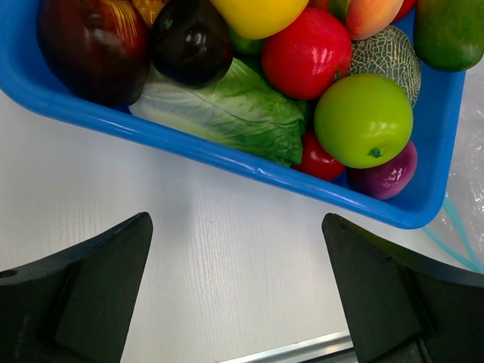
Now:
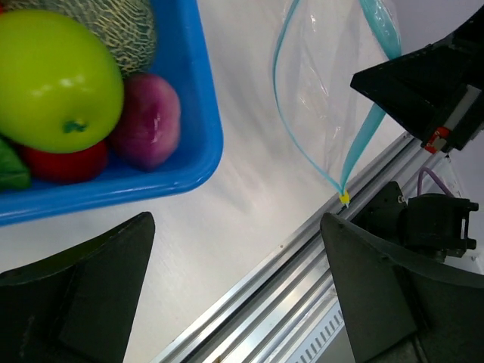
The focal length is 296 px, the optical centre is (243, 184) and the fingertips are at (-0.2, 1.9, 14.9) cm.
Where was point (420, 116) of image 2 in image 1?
out of view
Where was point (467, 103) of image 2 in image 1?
out of view
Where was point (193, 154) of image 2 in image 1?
[415, 204]
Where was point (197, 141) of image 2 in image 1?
[421, 197]
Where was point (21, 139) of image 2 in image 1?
[333, 149]
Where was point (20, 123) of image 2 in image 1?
[348, 138]
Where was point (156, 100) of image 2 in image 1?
[409, 156]
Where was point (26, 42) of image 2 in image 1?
[376, 93]
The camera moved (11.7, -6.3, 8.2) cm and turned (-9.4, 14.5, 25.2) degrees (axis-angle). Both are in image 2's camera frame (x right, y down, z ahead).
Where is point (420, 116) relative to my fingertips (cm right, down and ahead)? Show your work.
In image 1: out of view, so can't triangulate
Depth by eye ≈ 21.7 cm
Right of the camera ≈ 13.1 cm
Down from the camera ≈ -5.1 cm
Offset = (right, down, depth) - fingertips = (13.1, -5.1, 21.7) - (-0.2, 1.9, 14.9) = (13.3, -7.0, 6.8) cm
Between the fingers? no
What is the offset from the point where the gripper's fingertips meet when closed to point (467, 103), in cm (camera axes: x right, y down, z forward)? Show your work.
In image 1: out of view, so can't triangulate
Depth by eye ≈ 17.3 cm
Right of the camera ≈ 13.3 cm
Down from the camera ≈ -4.8 cm
Offset = (right, down, depth) - fingertips = (13.3, -4.8, 17.3) - (-0.2, 1.9, 14.9) = (13.5, -6.7, 2.4) cm
Between the fingers? no
